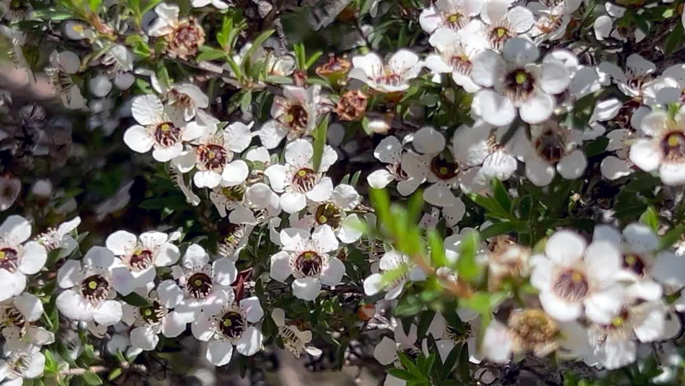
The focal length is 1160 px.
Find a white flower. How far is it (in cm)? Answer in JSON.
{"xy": [577, 278], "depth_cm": 16.4}
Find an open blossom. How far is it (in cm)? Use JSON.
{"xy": [516, 83], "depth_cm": 18.2}
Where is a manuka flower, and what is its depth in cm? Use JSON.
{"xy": [90, 288], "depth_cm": 20.8}
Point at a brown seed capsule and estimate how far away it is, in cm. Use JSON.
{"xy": [185, 39], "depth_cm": 20.1}
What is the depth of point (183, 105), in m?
0.207
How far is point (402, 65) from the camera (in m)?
0.205
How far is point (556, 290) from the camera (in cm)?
16.1
